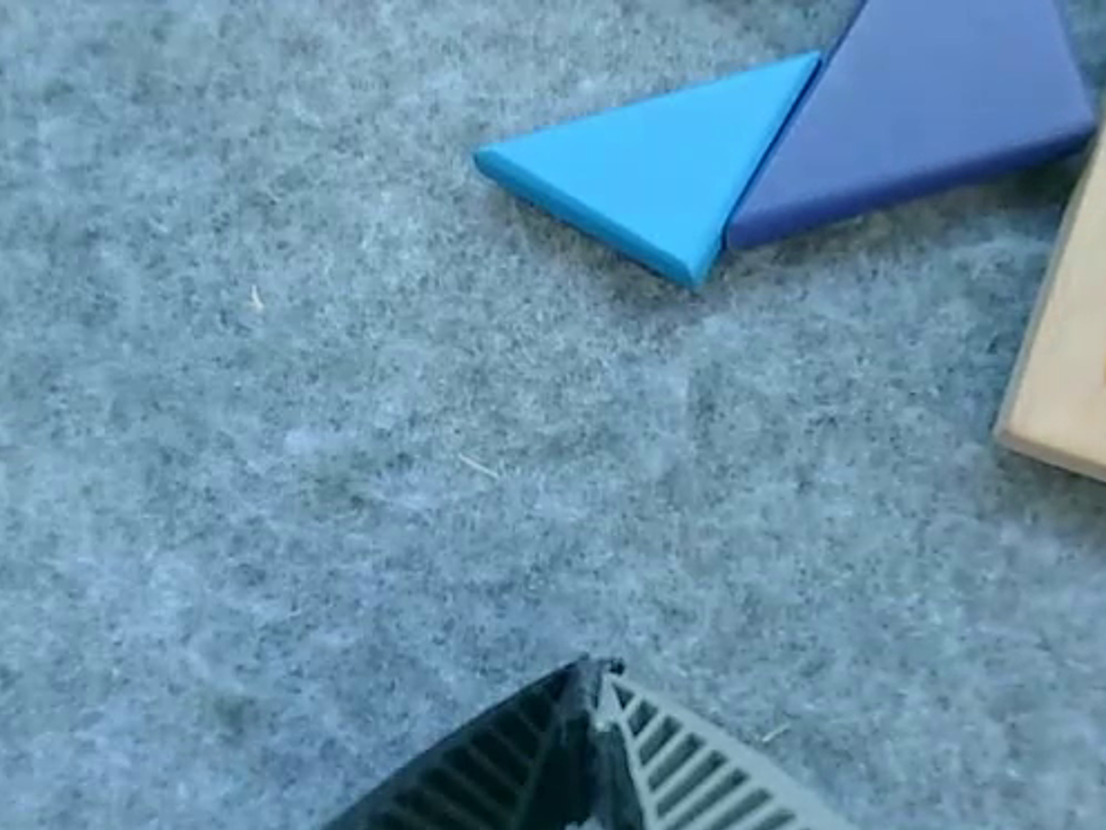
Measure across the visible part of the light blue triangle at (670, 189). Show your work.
True size ≈ 2.4 cm
Opposite edges: (645, 100), (697, 283)
Size in pixels = √((697 - 645)² + (283 - 100)²) = 190 px
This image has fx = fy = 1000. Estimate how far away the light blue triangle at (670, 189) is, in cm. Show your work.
Depth = focal length · true size / size in pixels = 1000 · 2.4 / 190 = 12.6 cm
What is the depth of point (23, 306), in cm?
14.6
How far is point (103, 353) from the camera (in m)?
0.144
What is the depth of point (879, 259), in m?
0.131
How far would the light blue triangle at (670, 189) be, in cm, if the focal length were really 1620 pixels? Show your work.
Depth = focal length · true size / size in pixels = 1620 · 2.4 / 190 = 20.5 cm
